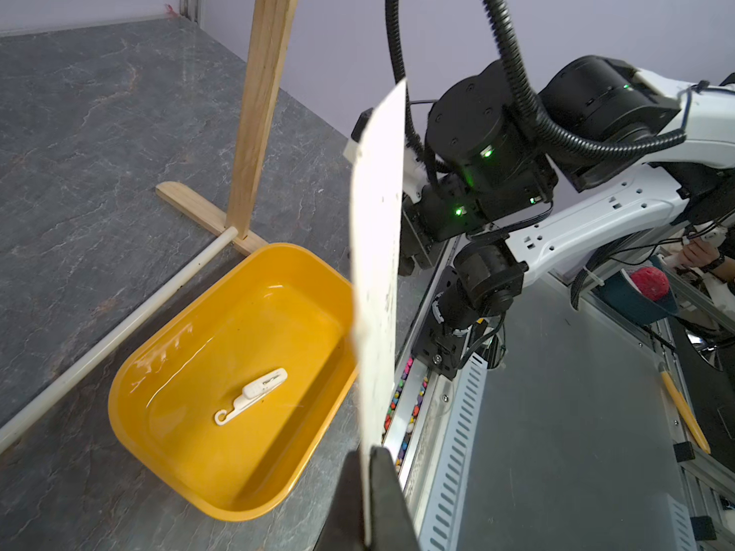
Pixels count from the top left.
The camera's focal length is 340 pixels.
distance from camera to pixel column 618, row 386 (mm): 622
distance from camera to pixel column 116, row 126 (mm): 465
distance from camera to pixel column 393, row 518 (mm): 62
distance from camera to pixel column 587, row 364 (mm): 620
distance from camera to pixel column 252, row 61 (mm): 285
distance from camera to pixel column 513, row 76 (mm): 181
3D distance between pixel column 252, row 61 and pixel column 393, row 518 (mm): 324
